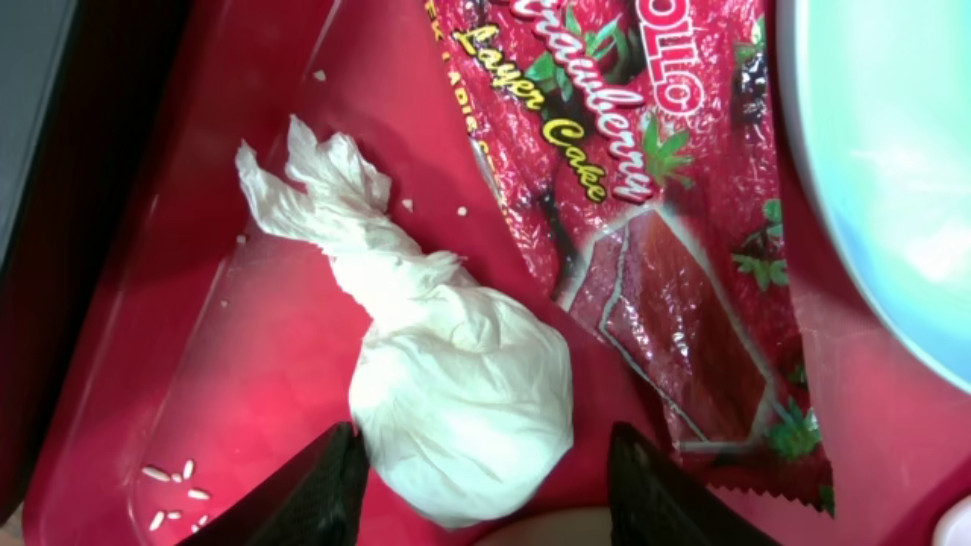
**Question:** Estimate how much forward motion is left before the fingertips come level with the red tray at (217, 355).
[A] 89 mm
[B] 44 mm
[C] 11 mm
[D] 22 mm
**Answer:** [D]

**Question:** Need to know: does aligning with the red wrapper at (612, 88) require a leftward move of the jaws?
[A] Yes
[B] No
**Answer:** [B]

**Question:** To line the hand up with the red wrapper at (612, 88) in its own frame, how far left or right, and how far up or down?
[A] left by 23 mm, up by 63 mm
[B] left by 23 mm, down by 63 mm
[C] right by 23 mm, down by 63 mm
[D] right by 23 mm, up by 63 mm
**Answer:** [D]

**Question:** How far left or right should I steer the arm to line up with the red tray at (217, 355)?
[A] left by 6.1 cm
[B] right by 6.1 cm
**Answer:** [A]

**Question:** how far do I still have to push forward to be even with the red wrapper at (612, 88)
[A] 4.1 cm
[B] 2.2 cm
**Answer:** [B]

